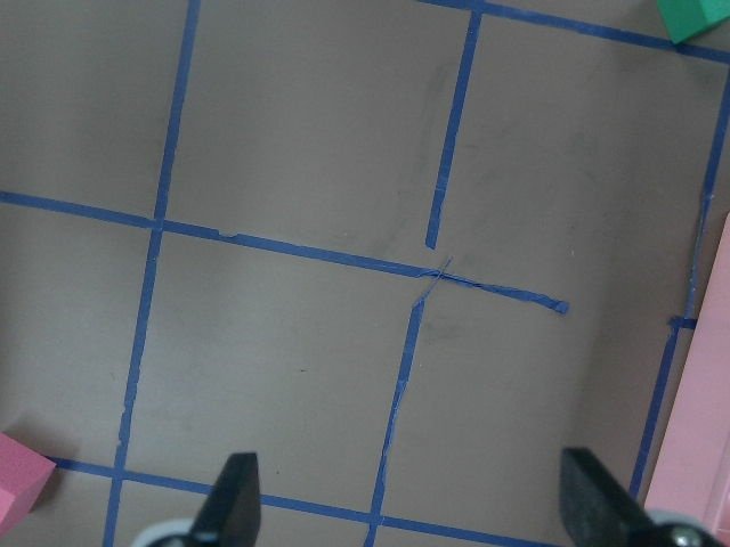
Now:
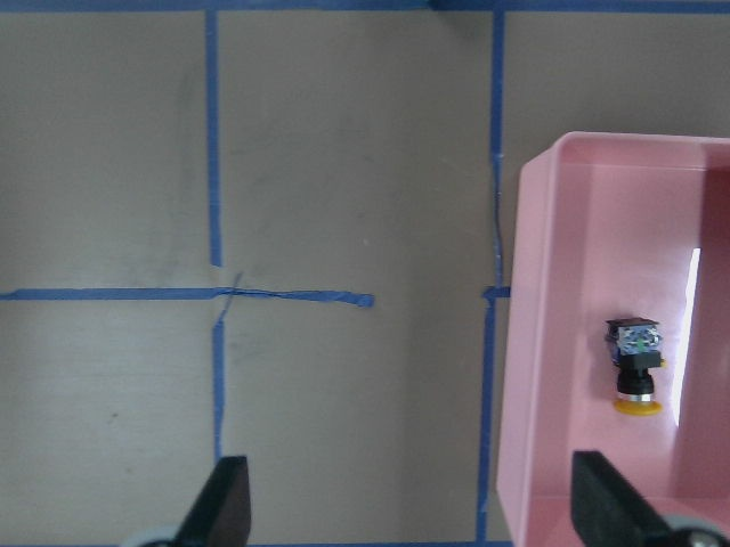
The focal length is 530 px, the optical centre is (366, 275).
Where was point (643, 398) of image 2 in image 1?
out of view
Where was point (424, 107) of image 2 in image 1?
[652, 139]
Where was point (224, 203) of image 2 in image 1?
[450, 191]
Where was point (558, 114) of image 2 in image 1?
out of view
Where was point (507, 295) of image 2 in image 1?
[691, 327]
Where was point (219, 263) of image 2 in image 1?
[433, 246]
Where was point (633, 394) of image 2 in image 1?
out of view
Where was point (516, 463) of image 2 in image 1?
[697, 482]
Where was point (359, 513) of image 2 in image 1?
[510, 507]
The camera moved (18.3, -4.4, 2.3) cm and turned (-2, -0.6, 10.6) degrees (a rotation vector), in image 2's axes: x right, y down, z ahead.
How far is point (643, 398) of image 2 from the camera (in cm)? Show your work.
Same point in image 1: out of view, so can't triangulate
Depth by eye ≈ 43.5 cm
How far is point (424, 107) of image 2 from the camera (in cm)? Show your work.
Same point in image 1: (652, 139)
Lens distortion: small
Corrected for the turn = (652, 139) rotated by (2, 0.6, -10.6) degrees = (630, 66)
Parallax in x = 630 - 424 = 206 px
Pixels from centre = 630 - 366 = 264 px
Depth = (focal length * move right - pixels from centre * move ahead) / parallax = (530 * 18.3 - 264 * 2.3) / 206 = (9699 - 607.2) / 206 = 9091.8 / 206 = 44.1 cm
